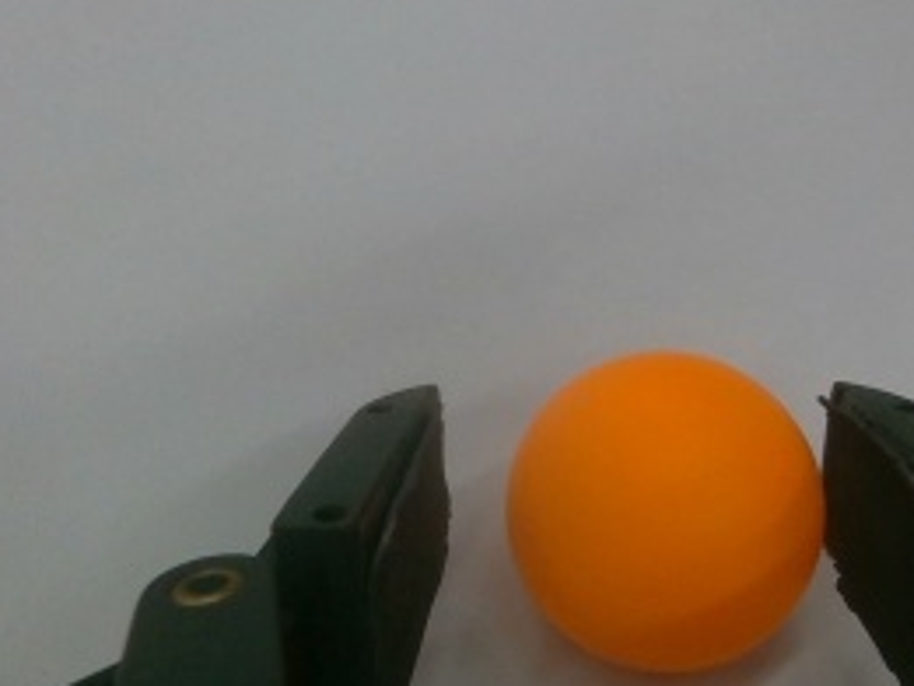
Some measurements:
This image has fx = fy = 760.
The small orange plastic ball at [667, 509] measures 4 cm across.
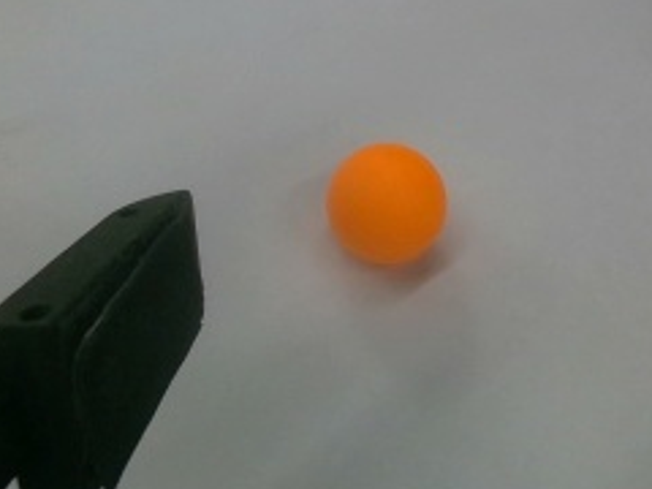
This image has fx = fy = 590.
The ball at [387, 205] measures 4 cm across.
